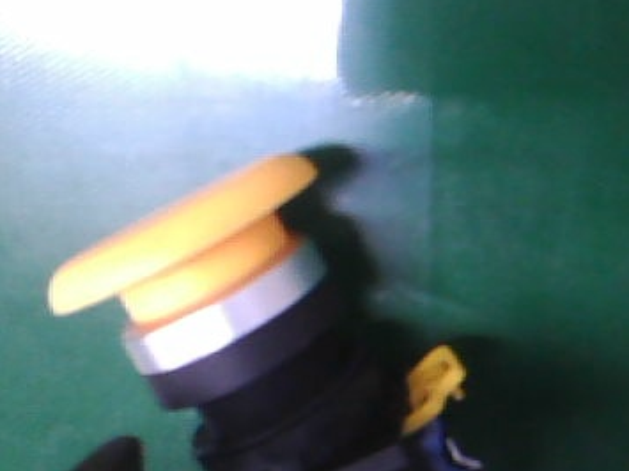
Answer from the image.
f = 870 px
**Checking: how far is the spot at (337,367) from my camera right now? No need to be exact.**
around 117 millimetres

**Estimate how far from the lens the spot at (130,234) is. No need to be exact.**
around 112 millimetres

**Tell me the distance between the camera and the spot at (528,23). No need to be exact.**
around 125 millimetres

**As seen in the photo, which lies farther from the camera: the spot at (302,470) or the spot at (518,434)?**
the spot at (518,434)

**I want to know how far the spot at (518,434) is from the spot at (337,367). No need to be exact.**
around 38 millimetres

